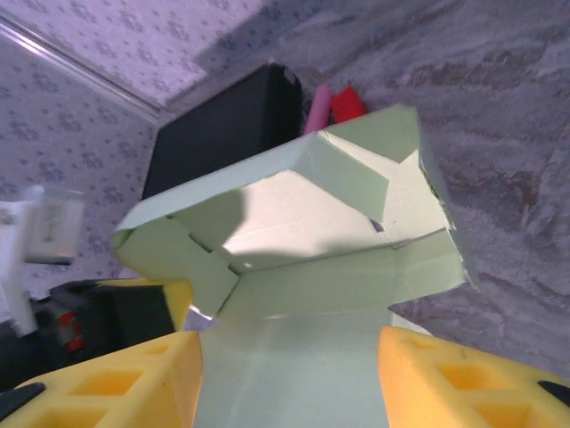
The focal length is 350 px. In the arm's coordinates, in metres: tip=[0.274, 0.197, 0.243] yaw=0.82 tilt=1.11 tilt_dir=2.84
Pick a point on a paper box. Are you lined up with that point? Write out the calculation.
Paper box: pixel (296, 242)
Where the gripper would land if lowered straight down: (503, 377)
Offset right in the image ≈ -0.078 m
Offset up in the image ≈ 0.086 m
Image right, in the arm's axes = (cos(yaw), sin(yaw)) = (cos(0.82), sin(0.82)) = (0.682, 0.731)
Image up, in the arm's axes = (-sin(yaw), cos(yaw)) = (-0.731, 0.682)
Move = offset right · image right + offset up · image up = -0.078 · (0.682, 0.731) + 0.086 · (-0.731, 0.682) = (-0.116, 0.002) m
Target = tip + move = (0.274, 0.197) + (-0.116, 0.002) = (0.158, 0.199) m
Distance to move = √((-0.116)² + 0.002²) = 0.116 m
Lined up (within 0.02 m)? 0.116 ≥ 0.02, so no
